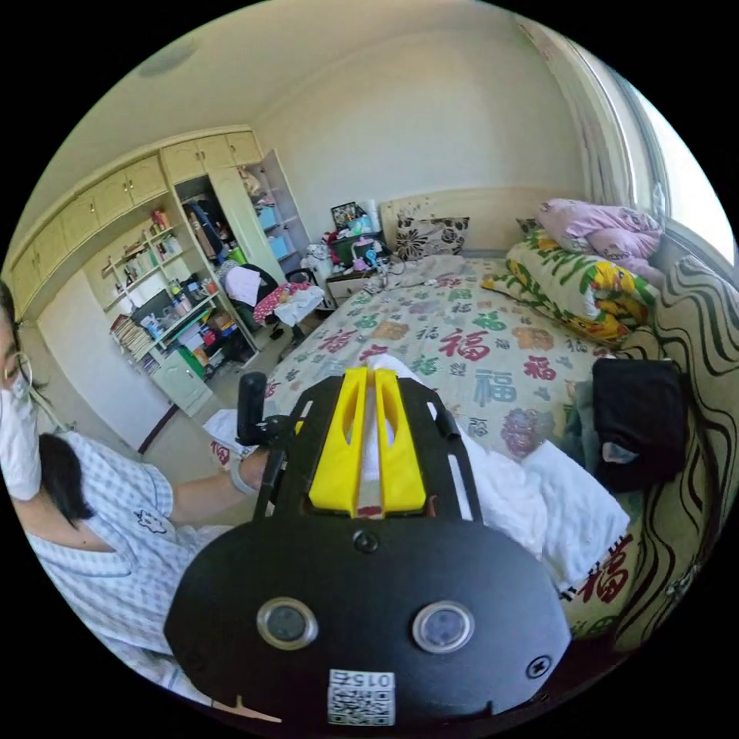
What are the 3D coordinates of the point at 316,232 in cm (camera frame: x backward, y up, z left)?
(-245.7, 189.7, 71.7)

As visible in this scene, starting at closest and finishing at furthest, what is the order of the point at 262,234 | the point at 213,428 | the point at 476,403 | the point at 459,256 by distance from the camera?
the point at 476,403, the point at 213,428, the point at 459,256, the point at 262,234

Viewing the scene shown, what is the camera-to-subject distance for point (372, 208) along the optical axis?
192.3 cm

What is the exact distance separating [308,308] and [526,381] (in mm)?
1670

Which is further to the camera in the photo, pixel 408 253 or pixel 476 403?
pixel 408 253

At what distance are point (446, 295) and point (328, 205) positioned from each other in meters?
2.036

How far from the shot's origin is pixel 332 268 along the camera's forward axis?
2292 millimetres

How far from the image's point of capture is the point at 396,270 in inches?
66.81

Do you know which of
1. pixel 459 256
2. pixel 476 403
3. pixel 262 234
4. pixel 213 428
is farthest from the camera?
pixel 262 234

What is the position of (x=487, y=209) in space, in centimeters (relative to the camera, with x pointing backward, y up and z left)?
(-143.8, 148.9, -105.4)

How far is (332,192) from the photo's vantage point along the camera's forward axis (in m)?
1.990

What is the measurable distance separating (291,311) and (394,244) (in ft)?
4.303

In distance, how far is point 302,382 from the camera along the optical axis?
40.83 inches

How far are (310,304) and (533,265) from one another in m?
1.674

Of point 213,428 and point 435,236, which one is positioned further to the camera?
point 435,236

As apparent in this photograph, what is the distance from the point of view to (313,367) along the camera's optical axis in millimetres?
1105

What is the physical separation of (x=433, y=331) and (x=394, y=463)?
41.23 inches

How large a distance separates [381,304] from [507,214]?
148.4cm

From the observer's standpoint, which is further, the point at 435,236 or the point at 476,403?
the point at 435,236

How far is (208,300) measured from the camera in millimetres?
1968

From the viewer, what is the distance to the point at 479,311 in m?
1.066

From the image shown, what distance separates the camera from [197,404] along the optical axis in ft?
6.907

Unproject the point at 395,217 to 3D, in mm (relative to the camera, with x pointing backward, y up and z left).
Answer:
(-1886, 1631, -254)
